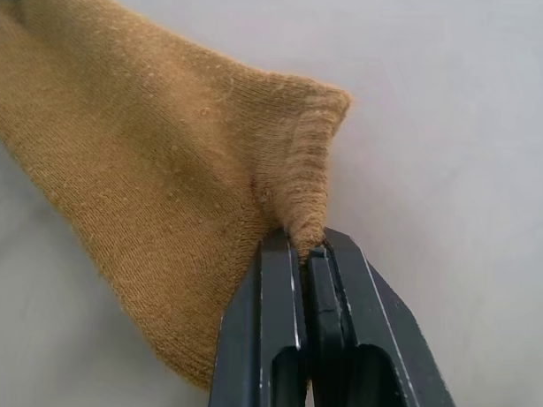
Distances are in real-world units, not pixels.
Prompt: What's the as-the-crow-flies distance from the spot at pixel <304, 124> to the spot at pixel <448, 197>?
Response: A straight line from the spot at pixel <304, 124> to the spot at pixel <448, 197> would be 0.055 metres long.

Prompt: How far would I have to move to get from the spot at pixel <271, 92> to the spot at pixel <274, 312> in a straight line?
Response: The segment joining the spot at pixel <271, 92> and the spot at pixel <274, 312> has a length of 0.065 metres.

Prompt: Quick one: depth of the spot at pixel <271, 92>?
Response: The z-distance from the camera to the spot at pixel <271, 92> is 0.101 metres.

